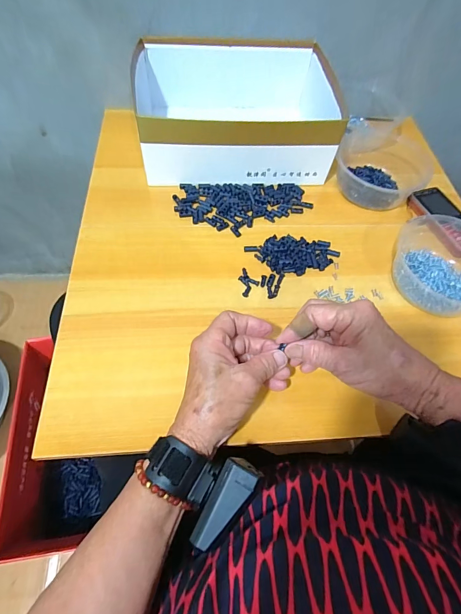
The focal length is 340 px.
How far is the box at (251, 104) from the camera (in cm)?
55.3
